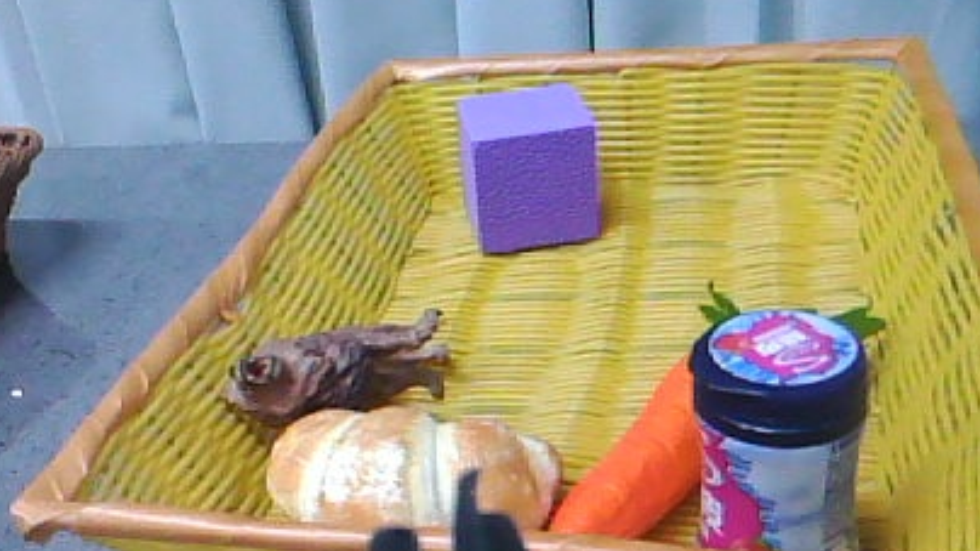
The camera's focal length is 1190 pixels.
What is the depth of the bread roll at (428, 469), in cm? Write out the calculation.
Physical size ≈ 9.6 cm
Opposite edges: (265, 469), (561, 469)
Size in pixels = 561 − 265 = 296 px
Distance from the camera = focal length × physical size ÷ size in pixels = 1190 × 9.6 ÷ 296 = 38.6 cm
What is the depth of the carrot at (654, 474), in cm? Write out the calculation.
Physical size ≈ 2.8 cm
Opposite edges: (615, 441), (684, 499)
Size in pixels = √((684 − 615)² + (499 − 441)²) = 90 px
Distance from the camera = focal length × physical size ÷ size in pixels = 1190 × 2.8 ÷ 90 = 37.0 cm
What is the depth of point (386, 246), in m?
0.594
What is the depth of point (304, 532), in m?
0.323
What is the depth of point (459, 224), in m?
0.622
